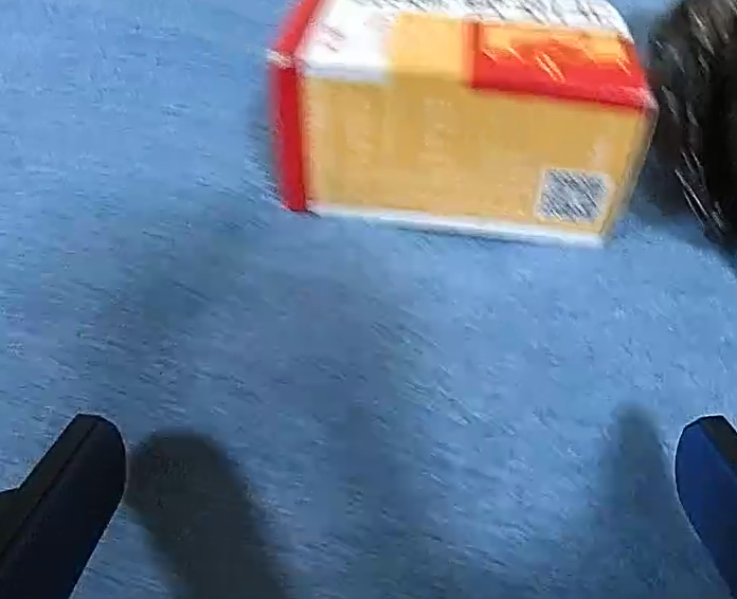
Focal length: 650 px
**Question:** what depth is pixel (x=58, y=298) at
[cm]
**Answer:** around 14.2 centimeters

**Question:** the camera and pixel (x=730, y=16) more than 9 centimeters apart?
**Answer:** yes

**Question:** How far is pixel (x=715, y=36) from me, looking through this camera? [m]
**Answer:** around 0.152 meters

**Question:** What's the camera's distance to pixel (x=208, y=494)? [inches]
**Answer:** around 4.6 inches

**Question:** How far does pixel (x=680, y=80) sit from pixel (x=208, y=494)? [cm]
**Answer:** around 15.2 centimeters

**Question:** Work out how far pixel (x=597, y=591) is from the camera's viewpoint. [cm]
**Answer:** around 10.7 centimeters

